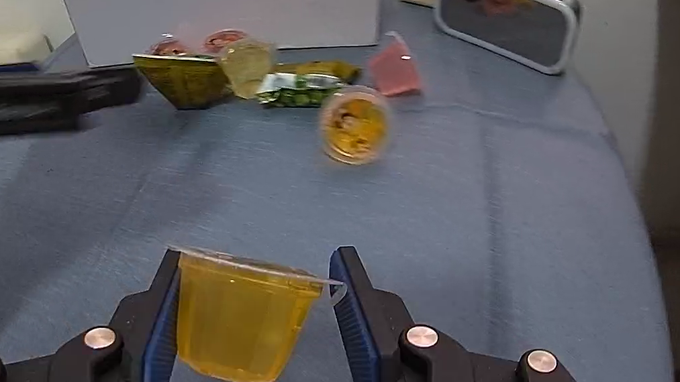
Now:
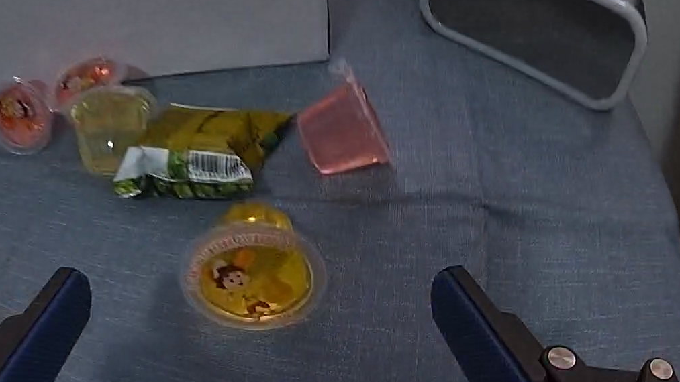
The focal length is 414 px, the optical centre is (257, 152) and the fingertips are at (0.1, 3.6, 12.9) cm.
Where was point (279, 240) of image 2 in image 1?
[373, 98]
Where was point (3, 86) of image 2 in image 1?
[160, 41]
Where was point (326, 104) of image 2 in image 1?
[385, 54]
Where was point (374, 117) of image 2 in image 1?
[414, 63]
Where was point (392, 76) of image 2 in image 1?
[418, 54]
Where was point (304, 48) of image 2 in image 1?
[363, 36]
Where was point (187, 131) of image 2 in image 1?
[302, 67]
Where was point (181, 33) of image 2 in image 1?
[286, 20]
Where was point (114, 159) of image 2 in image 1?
[255, 83]
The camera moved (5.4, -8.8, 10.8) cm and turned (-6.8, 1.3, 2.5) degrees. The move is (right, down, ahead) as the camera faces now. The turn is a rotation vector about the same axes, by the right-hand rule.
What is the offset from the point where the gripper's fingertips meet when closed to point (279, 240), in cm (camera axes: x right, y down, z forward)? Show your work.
Same point in image 1: (373, 98)
Lens distortion: small
Corrected for the turn = (373, 98) rotated by (6.8, -1.3, -2.5) degrees = (362, 43)
Parallax in y = 43 − 240 = -197 px
Pixels from centre = 43 − 152 = -109 px
Depth = (focal length × move down − pixels from centre × move ahead) ÷ parallax = (414 × (-8.8) − (-109) × 10.8) ÷ (-197) = (-3643.2 − (-1177.2)) ÷ (-197) = -2466 ÷ (-197) = 12.5 cm
Right of the camera = (x − centre x) × depth ÷ focal length = (279 − 257) × 12.5 ÷ 414 = 0.7 cm
Down from the camera = (y − centre y) × depth ÷ focal length = (240 − 152) × 12.5 ÷ 414 = 2.7 cm
From the fingertips = (right, down, depth) − fingertips = (0.7, 2.7, 12.5) − (0.1, 3.6, 12.9) = (0.6, -0.9, -0.4) cm
Between the fingers? maybe
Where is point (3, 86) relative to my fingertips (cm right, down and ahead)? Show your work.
Same point in image 1: (160, 41)
Lens distortion: too large to triangulate
Estimated depth ≈ 20.4 cm
Right of the camera ≈ -14.7 cm
Down from the camera ≈ -3.8 cm
From the fingertips = (right, down, depth) − fingertips = (-14.7, -3.8, 20.4) − (0.1, 3.6, 12.9) = (-14.8, -7.4, 7.5) cm
Between the fingers? no
